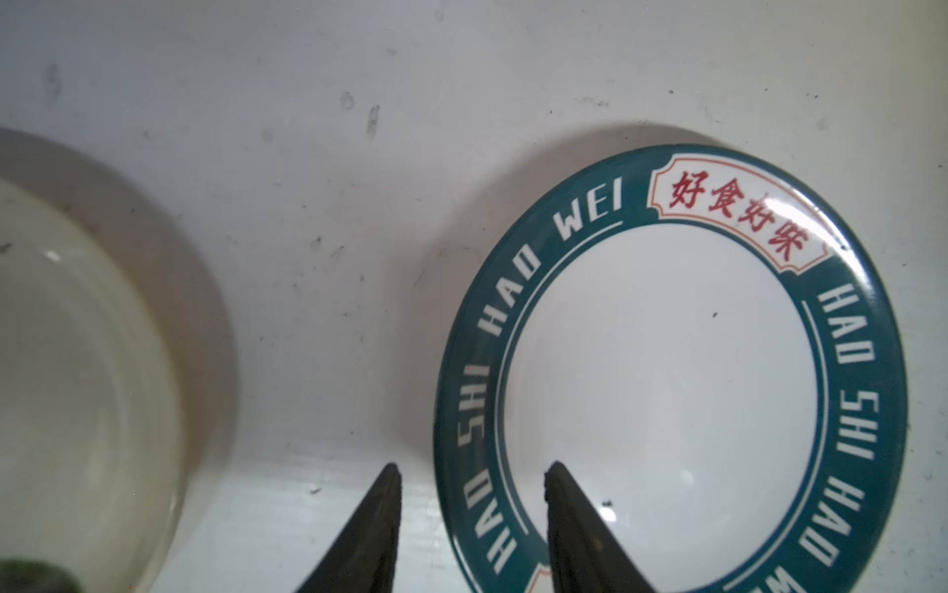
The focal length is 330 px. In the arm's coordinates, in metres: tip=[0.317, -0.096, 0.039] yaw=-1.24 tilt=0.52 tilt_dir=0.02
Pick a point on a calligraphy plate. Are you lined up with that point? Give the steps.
Calligraphy plate: pixel (673, 349)
Where the gripper would land: (464, 454)
Gap right in the image ≈ 0.086 m
Gap up in the image ≈ 0.029 m
Image right, in the arm's axes = (cos(yaw), sin(yaw)) = (cos(-1.24), sin(-1.24)) = (0.325, -0.946)
Image up, in the arm's axes = (-sin(yaw), cos(yaw)) = (0.946, 0.325)
Move = gap right × image right + gap up × image up = 0.086 × (0.325, -0.946) + 0.029 × (0.946, 0.325) = (0.055, -0.072) m
New position = tip + move = (0.317, -0.096) + (0.055, -0.072) = (0.372, -0.168) m
Distance to move = √(0.055² + (-0.072)²) = 0.091 m
Lined up (within 0.02 m)? 0.091 ≥ 0.02, so no
